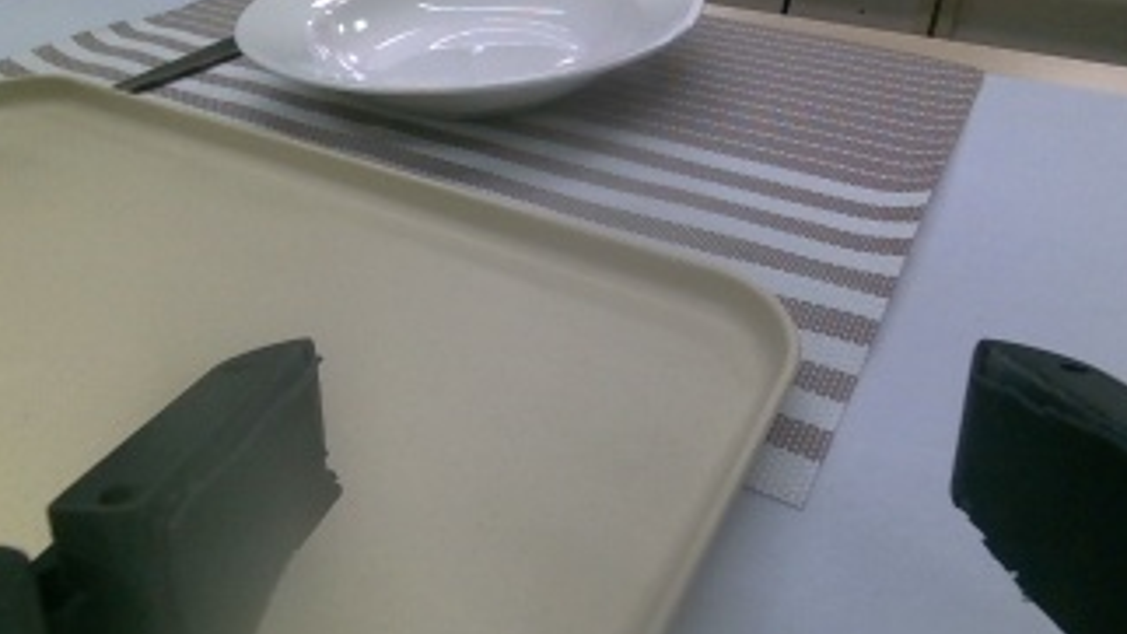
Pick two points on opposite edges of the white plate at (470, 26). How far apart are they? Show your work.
Physical size ~ 19.7 cm
Edges: (239, 28), (691, 28)
Apparent size = 691 - 239 = 452 px
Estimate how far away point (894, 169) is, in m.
0.281
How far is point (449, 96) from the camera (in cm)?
29.0
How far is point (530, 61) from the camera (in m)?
0.367
